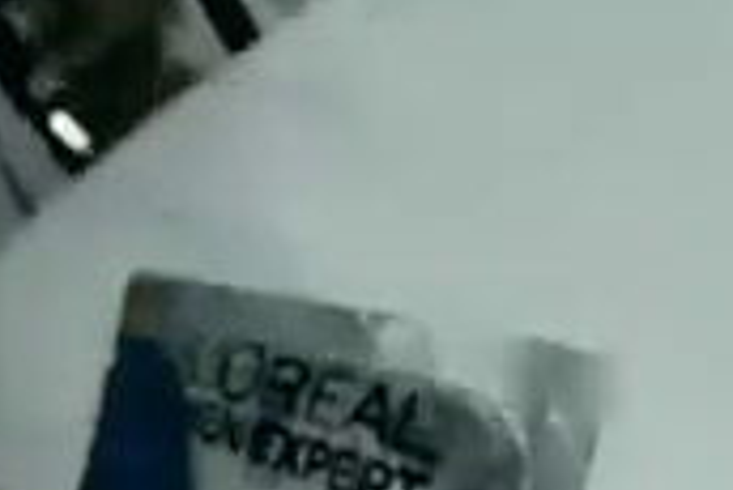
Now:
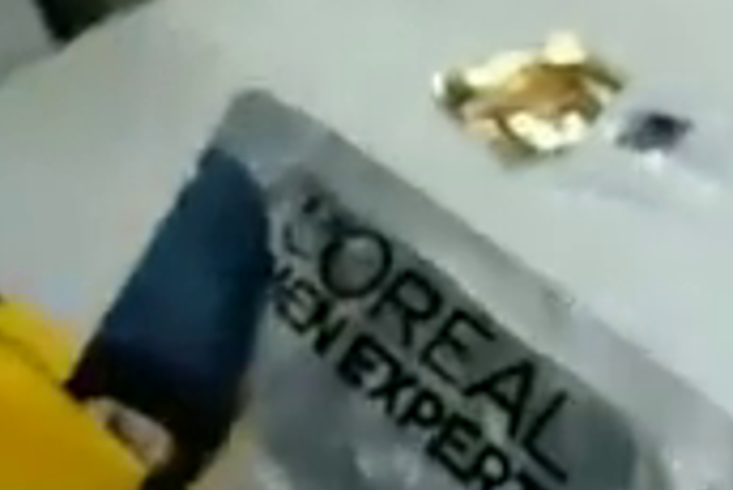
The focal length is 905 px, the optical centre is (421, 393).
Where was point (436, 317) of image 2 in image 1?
moved
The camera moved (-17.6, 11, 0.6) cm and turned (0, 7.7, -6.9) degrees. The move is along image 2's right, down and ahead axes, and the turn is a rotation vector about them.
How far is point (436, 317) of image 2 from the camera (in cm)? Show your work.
Match in image 1: it moved, so can't triangulate
Estimated depth ~ 13.2 cm
